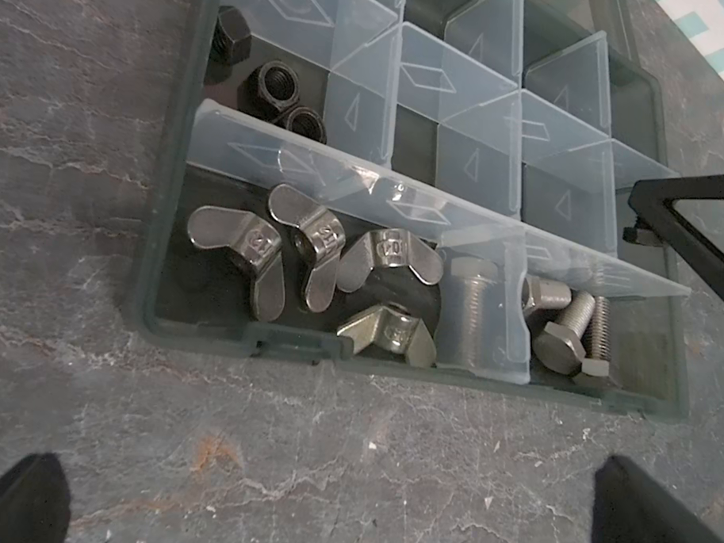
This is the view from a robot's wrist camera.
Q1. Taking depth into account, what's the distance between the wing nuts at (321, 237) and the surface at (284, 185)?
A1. Roughly 26 millimeters.

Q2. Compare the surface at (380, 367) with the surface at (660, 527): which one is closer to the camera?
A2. The surface at (660, 527).

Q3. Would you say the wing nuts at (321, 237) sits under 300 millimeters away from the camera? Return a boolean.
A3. True

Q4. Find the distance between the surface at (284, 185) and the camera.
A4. Roughly 212 millimeters.

